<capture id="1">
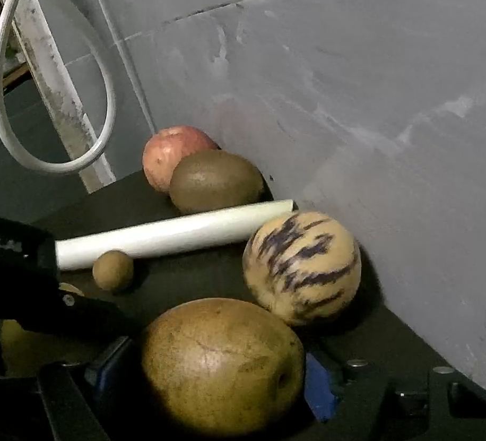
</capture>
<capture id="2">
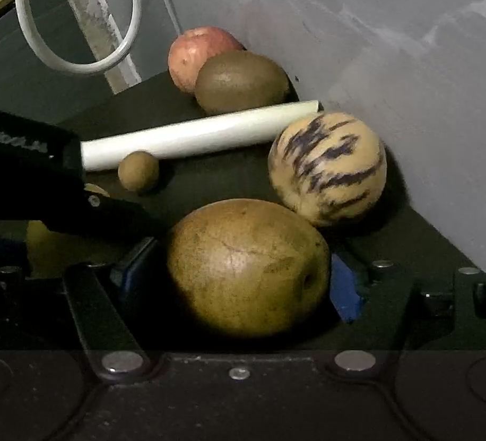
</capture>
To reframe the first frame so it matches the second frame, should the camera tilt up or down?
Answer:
Down.
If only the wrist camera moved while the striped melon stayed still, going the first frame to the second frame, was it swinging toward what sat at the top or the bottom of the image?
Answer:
The bottom.
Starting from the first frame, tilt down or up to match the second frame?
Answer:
Down.
